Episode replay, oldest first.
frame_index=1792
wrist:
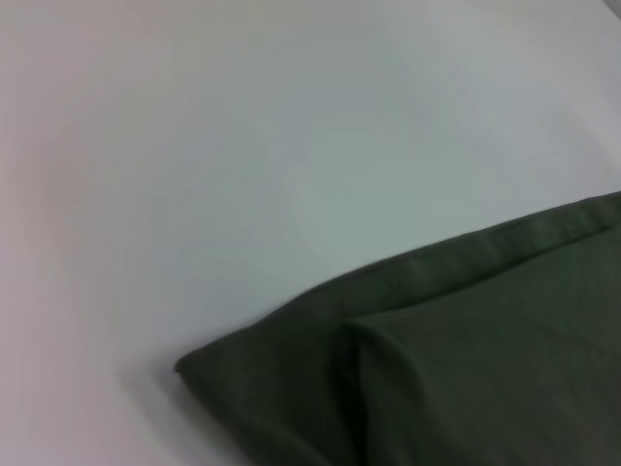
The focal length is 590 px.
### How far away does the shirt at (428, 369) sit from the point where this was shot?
~24.5 centimetres

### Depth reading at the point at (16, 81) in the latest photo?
~24.8 centimetres

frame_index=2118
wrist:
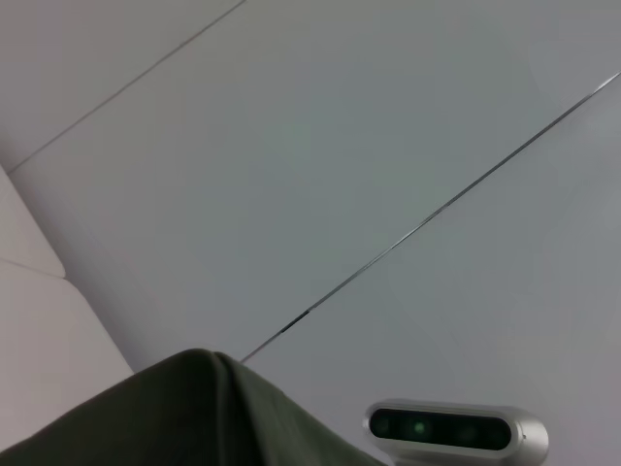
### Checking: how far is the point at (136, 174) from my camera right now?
~79.1 centimetres

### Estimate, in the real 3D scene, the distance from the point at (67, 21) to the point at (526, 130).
~64.2 centimetres

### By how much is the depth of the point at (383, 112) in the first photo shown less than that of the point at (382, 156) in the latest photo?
38.7 centimetres

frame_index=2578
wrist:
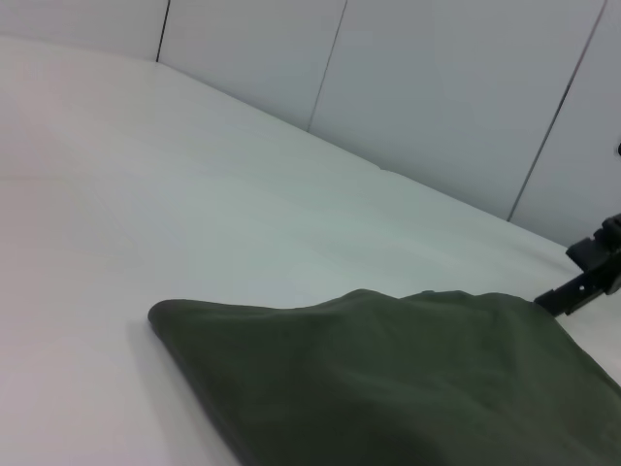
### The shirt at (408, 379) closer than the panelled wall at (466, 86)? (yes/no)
yes

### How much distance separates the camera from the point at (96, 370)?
~28.4 centimetres

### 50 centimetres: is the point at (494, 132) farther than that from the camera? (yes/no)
yes

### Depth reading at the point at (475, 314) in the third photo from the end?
~28.3 centimetres

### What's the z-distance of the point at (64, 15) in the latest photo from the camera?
~105.8 centimetres

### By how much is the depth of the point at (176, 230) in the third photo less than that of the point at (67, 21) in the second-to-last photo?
37.0 centimetres

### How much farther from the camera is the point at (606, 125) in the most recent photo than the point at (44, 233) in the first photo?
61.5 centimetres

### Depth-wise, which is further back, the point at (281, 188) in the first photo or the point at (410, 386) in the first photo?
the point at (281, 188) in the first photo

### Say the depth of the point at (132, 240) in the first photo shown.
~22.8 centimetres

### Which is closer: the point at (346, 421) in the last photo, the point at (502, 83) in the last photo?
the point at (346, 421) in the last photo

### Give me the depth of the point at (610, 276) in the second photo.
~71.5 centimetres

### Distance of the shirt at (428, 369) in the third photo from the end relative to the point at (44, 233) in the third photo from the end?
~15.7 centimetres

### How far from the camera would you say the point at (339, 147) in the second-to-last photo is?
~77.3 centimetres

